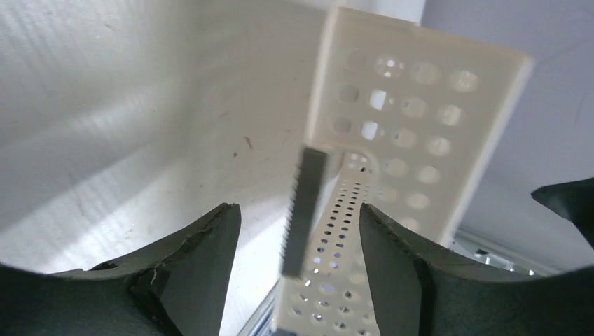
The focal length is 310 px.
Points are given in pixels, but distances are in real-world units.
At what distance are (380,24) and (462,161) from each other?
0.284 feet

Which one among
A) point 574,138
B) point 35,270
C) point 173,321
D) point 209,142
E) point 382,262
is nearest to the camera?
point 173,321

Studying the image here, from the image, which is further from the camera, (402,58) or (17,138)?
(402,58)

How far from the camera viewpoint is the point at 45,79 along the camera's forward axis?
0.115 m

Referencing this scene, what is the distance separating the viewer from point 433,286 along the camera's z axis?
0.066 m

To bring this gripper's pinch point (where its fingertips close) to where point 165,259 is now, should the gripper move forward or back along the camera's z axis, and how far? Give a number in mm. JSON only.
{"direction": "back", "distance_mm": 71}

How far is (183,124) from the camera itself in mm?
179

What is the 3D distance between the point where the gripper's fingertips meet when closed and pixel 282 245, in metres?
0.234

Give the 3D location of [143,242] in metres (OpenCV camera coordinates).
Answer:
(-0.096, 0.044, 0.184)

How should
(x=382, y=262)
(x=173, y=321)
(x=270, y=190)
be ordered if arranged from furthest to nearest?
(x=270, y=190)
(x=382, y=262)
(x=173, y=321)

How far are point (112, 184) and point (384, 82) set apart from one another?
151 millimetres

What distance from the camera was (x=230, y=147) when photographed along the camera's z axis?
0.730 ft

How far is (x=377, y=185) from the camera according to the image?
18.5 cm

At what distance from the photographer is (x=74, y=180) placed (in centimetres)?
13.7

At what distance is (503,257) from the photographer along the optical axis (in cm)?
78.4

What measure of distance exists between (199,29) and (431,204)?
16.5 centimetres

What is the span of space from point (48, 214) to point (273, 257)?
25.6 centimetres

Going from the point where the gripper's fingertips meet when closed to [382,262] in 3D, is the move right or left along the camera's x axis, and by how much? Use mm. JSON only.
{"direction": "right", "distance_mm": 30}

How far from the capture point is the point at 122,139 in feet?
0.491

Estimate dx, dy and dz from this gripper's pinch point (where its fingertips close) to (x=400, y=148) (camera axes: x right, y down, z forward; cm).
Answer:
(5.9, -3.1, 2.7)

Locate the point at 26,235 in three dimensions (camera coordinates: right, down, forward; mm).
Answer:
(-117, 28, 128)

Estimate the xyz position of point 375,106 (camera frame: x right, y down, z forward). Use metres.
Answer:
(0.042, -0.036, 0.170)

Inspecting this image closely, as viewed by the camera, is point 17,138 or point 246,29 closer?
point 17,138

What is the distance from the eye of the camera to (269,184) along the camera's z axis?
29.0 centimetres

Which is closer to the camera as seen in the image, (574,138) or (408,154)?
(408,154)

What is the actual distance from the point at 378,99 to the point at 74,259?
0.588 ft

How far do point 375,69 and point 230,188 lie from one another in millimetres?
141
